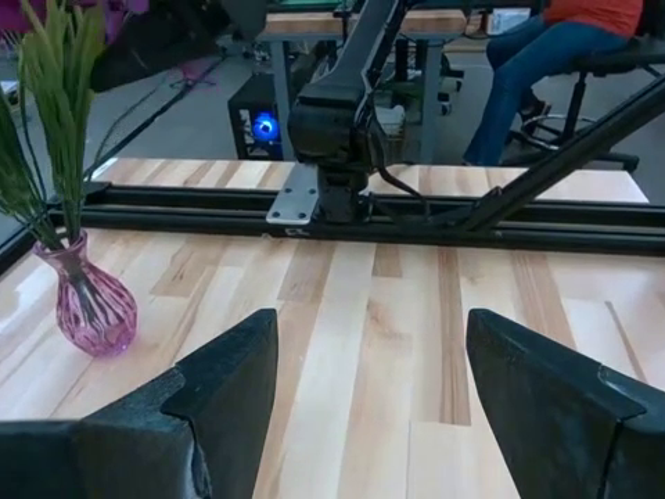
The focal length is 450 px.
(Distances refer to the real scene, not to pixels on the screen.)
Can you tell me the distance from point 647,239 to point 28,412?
582 millimetres

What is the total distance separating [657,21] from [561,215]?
2391 millimetres

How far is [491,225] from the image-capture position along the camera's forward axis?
0.473m

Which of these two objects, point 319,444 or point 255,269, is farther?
point 255,269

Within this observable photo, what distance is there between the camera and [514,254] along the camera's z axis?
46.8cm

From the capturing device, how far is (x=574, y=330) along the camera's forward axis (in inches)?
15.00

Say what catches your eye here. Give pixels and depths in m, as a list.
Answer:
- seated person (549, 33): 1.937 m

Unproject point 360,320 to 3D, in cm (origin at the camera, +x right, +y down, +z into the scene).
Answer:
(2.5, 6.4, 40.4)

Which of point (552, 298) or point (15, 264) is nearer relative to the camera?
point (552, 298)

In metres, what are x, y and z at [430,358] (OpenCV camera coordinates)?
(0.080, 0.089, 0.366)

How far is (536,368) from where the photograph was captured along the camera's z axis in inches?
2.97

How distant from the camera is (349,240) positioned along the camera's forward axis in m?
0.501

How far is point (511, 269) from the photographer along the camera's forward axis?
0.449 m

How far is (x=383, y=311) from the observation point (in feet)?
1.352

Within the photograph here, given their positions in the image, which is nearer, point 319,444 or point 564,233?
point 319,444

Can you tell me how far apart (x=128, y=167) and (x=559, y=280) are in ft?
1.996

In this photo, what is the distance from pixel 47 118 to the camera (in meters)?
0.251

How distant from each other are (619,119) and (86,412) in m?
0.498
